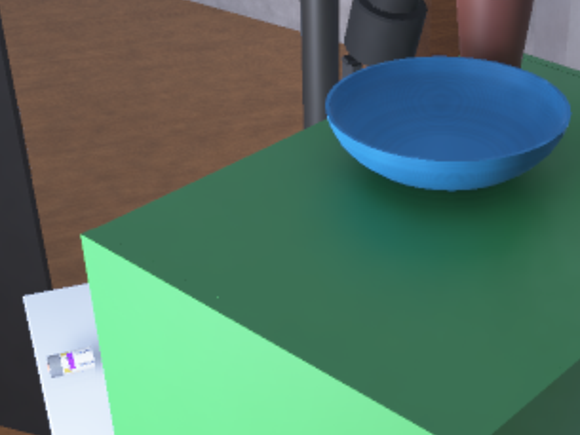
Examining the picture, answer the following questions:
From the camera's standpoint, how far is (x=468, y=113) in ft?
2.86

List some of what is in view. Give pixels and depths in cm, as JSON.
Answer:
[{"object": "battery", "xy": [71, 361], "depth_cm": 129.4}]

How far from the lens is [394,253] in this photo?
72.4cm

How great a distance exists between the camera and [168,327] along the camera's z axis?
2.377 ft

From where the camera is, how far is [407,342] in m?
0.64
